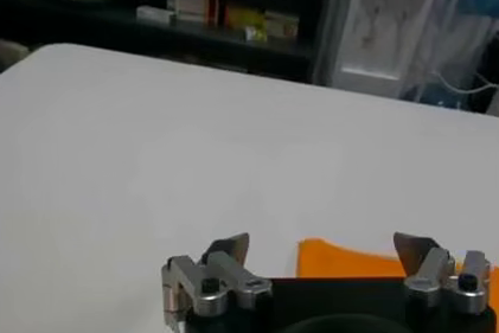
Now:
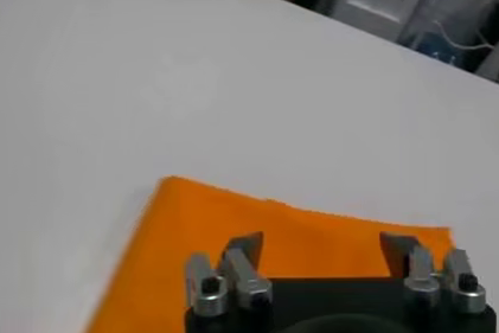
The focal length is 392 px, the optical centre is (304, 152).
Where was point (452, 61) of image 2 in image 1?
[458, 106]
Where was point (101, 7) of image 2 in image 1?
[90, 137]
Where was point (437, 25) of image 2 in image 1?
[436, 75]
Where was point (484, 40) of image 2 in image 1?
[486, 81]
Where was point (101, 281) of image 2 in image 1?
out of view
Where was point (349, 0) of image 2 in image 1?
[343, 68]
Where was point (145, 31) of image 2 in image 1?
[148, 156]
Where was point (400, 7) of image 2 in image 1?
[395, 65]
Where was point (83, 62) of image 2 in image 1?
[71, 219]
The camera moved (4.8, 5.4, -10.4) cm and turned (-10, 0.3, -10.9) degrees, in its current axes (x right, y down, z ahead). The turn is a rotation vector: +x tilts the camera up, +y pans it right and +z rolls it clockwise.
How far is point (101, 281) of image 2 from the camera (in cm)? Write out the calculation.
In image 1: out of view, so can't triangulate
Depth by eye ≈ 24.8 cm
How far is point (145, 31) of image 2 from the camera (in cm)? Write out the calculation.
In image 1: (148, 156)
Lens distortion: small
With the camera's turn undone = (148, 156) rotated by (10, -0.3, 10.9) degrees = (151, 57)
Shift in y = 57 - 31 = 26 px
Pixels from centre = 57 - 152 = -95 px
Depth = (focal length · move down - pixels from centre · move ahead) / shift = (392 · 5.4 - (-95) · (-10.4)) / 26 = (2116.8 - 988) / 26 = 1128.8 / 26 = 43.4 cm
